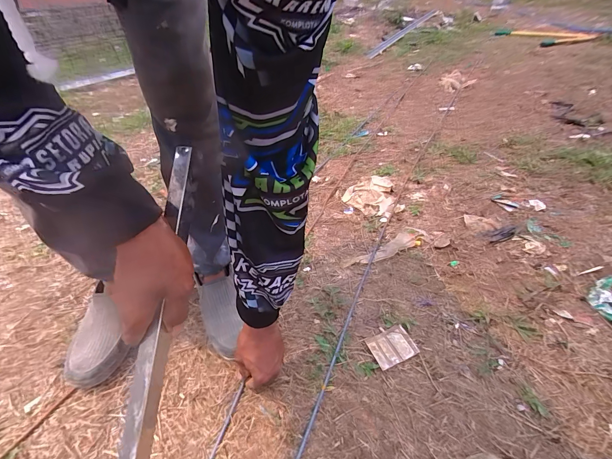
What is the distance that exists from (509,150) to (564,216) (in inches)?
21.70

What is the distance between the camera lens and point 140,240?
255mm

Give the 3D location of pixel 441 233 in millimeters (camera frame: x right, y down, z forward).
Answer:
(352, 12, 775)

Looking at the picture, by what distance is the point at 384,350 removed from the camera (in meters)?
0.552

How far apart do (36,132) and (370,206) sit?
2.496 feet

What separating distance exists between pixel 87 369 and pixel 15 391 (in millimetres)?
137

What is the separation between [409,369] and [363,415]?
0.389 ft

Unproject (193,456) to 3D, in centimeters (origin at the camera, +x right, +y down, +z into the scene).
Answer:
(-16.9, 34.0, 44.6)

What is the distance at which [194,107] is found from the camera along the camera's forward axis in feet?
1.221

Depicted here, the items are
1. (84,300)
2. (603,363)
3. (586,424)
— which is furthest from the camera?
(84,300)

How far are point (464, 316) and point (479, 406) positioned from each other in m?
0.171

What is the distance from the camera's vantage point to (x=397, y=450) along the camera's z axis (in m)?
0.436

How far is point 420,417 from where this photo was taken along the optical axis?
46.8 cm

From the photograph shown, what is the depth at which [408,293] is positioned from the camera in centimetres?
64.5

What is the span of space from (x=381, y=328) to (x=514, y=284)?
0.320 meters

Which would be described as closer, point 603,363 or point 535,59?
point 603,363

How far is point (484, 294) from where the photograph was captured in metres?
0.641

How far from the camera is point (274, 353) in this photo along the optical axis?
462mm

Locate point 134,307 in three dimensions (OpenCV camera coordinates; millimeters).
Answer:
(-150, 68, 260)

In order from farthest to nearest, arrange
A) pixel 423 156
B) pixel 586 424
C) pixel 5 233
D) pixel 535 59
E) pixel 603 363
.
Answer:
pixel 535 59 > pixel 423 156 > pixel 5 233 > pixel 603 363 > pixel 586 424

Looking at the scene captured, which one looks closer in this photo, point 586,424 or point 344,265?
point 586,424

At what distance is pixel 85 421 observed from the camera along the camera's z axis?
475 mm
